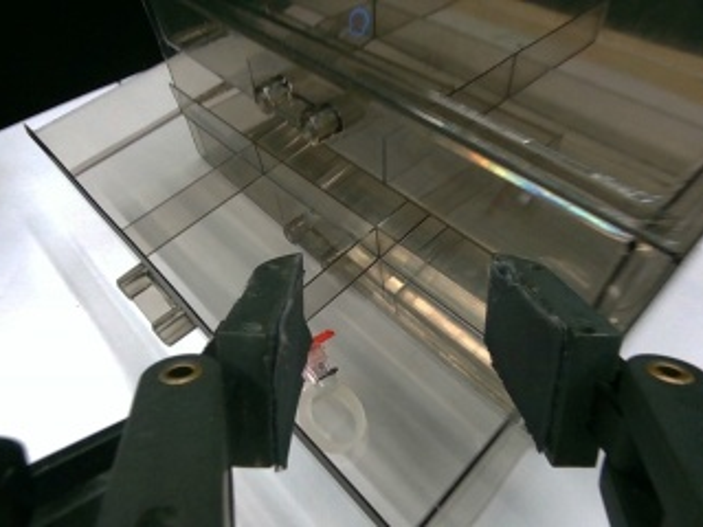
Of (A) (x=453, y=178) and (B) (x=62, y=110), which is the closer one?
(A) (x=453, y=178)

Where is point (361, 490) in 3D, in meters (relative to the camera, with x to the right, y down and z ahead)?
(0.003, 0.078, 0.163)

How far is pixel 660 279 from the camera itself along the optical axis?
9.2 cm

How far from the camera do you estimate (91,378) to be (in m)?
0.20

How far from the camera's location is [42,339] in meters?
0.21

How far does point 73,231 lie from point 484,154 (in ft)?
0.75

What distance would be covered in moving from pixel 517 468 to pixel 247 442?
0.13 metres

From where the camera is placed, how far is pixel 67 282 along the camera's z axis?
0.23m

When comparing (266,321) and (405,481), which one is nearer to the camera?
(266,321)

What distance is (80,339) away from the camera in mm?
210

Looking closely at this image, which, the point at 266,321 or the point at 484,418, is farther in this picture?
the point at 484,418

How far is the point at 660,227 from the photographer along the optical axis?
3.59 inches

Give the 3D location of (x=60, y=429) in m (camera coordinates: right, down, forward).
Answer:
(-0.112, 0.064, 0.184)

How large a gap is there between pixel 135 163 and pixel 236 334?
206 millimetres

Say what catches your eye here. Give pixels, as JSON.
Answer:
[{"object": "red bow", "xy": [321, 339]}, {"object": "ring", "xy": [356, 438]}]

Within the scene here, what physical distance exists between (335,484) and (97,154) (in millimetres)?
183

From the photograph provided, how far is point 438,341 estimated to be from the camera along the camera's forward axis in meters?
0.20

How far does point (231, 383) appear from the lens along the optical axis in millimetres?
71
